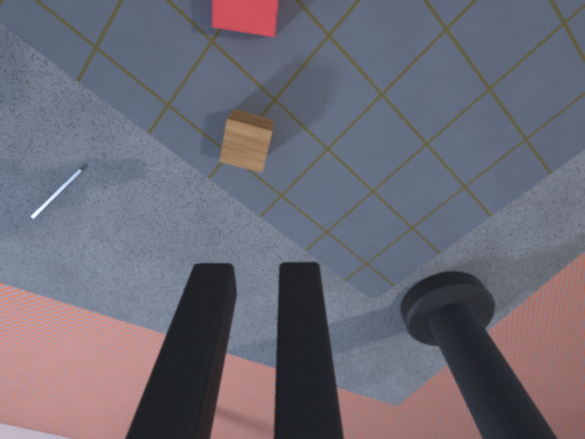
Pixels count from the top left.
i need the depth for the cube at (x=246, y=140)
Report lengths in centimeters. That's 21.8 centimeters.
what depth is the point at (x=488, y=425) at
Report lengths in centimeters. 23.0 centimeters, roughly.
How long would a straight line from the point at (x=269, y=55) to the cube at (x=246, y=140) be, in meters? It comes to 0.060 meters.
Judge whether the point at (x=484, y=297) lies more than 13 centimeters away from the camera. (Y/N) Y
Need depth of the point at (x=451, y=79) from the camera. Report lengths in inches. 9.0 inches from the camera.
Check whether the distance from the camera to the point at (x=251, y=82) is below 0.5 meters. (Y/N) Y
